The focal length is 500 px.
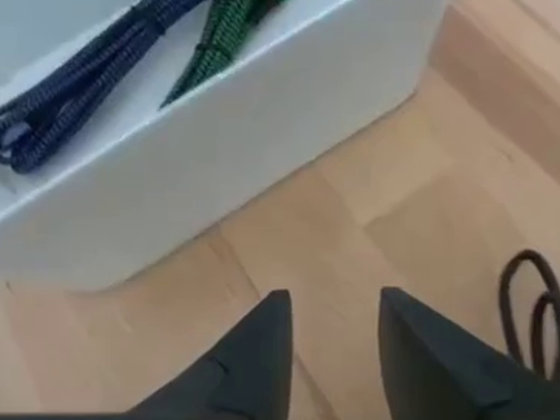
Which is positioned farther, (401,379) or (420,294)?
(420,294)

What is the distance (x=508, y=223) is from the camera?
7.13 inches

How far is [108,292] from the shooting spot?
199 mm

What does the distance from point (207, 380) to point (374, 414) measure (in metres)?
0.12

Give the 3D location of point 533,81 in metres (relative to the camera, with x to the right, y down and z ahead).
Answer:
(0.102, -0.052, 0.200)

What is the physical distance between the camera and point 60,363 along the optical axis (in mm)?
192

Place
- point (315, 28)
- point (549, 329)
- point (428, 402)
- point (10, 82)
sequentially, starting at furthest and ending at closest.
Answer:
point (10, 82) > point (549, 329) > point (315, 28) > point (428, 402)

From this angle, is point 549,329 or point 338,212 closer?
point 549,329

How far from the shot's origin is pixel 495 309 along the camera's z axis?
0.562ft

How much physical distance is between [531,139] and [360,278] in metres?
0.09

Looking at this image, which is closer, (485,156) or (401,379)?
(401,379)

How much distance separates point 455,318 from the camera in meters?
0.17

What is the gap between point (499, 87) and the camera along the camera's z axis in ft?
0.66

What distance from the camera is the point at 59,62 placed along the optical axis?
0.24m

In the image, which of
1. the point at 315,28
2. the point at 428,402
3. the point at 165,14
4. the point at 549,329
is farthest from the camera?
the point at 165,14

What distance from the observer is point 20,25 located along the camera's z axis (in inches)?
8.90

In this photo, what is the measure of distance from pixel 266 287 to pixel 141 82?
110mm

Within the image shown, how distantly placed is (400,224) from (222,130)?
8.1 centimetres

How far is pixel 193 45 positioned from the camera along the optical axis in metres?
0.23

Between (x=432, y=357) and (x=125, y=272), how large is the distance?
0.472 feet

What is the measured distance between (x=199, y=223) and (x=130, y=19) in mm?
91

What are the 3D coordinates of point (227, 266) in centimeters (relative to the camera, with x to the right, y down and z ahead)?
(-2.0, 2.2, 19.4)

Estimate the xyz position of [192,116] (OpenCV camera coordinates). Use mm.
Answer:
(-23, -24, 131)
